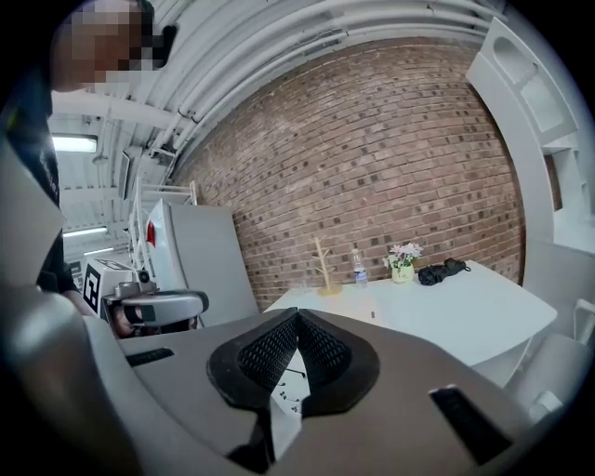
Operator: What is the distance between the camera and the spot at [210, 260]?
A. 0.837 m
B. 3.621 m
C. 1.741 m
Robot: A
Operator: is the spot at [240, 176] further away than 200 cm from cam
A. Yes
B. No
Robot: B
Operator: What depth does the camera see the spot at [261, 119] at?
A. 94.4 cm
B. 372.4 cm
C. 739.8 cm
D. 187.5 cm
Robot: A
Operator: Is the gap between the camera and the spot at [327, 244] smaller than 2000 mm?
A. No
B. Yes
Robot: B
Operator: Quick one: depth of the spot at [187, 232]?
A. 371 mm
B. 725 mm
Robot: B
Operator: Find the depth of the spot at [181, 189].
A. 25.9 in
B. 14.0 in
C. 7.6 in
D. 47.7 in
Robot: D
